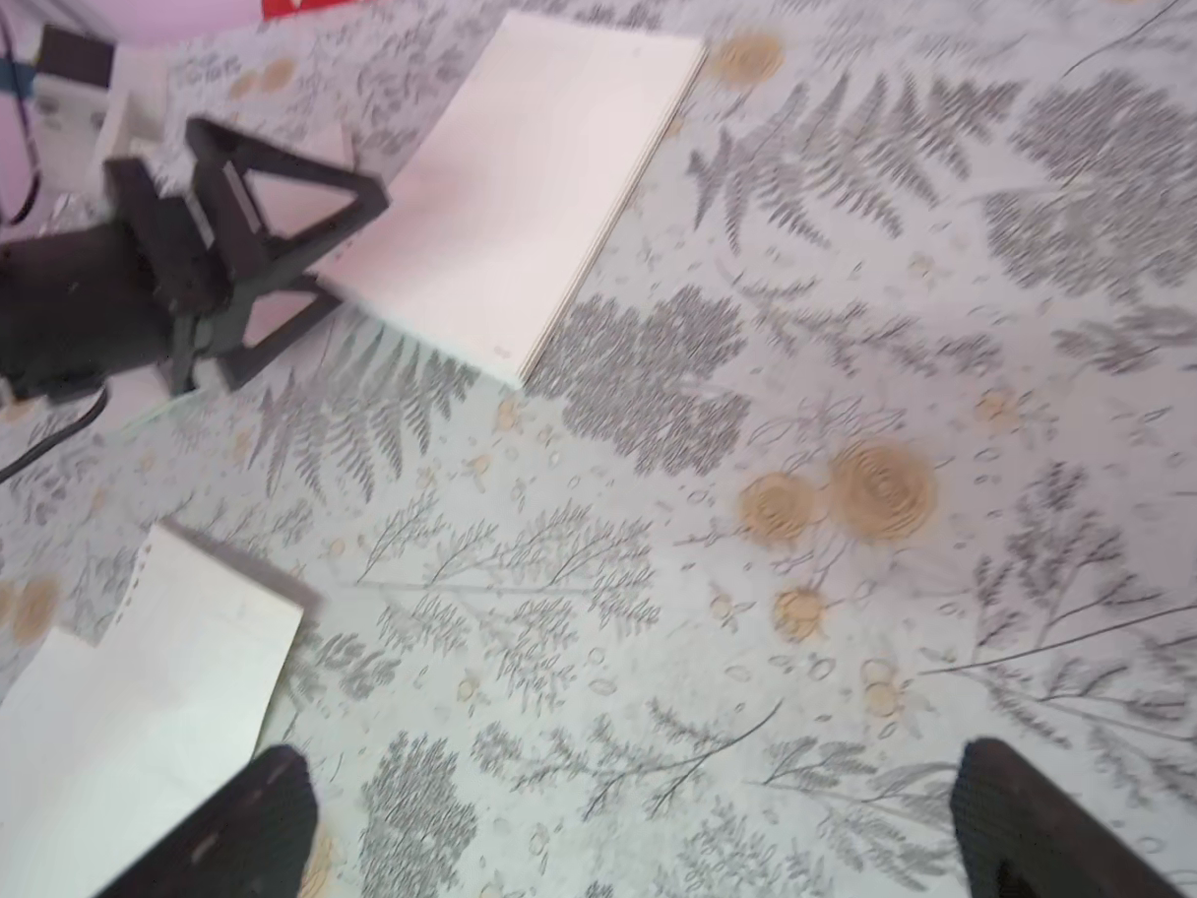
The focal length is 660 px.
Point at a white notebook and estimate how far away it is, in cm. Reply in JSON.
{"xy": [467, 266], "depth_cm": 38.8}
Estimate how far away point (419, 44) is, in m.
0.493
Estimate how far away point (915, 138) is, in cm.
31.7
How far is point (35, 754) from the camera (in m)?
0.365
